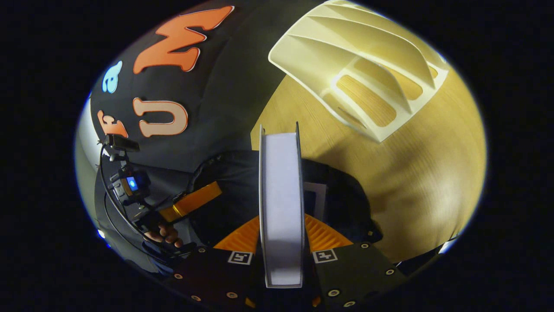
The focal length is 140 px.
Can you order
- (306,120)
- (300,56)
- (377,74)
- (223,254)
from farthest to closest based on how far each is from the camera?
(306,120) > (300,56) > (377,74) > (223,254)

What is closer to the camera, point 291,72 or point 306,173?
point 291,72

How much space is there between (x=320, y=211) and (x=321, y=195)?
0.117ft

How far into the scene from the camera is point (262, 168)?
12.3cm

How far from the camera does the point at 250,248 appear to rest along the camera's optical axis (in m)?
0.079

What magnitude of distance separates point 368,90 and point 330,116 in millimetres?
125

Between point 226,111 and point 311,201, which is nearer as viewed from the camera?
point 311,201

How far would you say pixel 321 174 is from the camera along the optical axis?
282mm

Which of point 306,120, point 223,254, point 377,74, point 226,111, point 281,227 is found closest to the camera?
point 223,254

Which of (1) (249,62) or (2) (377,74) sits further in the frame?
(1) (249,62)

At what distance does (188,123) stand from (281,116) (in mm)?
485

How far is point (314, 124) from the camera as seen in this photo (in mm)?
358

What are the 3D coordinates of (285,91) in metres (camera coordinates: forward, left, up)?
(0.522, -0.029, 0.328)

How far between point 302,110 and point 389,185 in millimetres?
348

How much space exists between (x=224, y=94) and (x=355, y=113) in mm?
533

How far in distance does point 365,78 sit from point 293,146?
10.49 inches

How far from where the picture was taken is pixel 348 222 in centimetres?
19.8

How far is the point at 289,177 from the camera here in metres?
0.117

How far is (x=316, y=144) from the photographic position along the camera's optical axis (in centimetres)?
34.7

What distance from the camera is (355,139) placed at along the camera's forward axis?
245mm

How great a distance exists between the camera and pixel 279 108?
54.3 cm

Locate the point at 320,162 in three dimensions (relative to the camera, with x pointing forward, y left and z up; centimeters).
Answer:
(32.4, -10.4, -0.7)

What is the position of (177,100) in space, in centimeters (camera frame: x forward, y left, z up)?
(43.5, 44.0, 29.4)
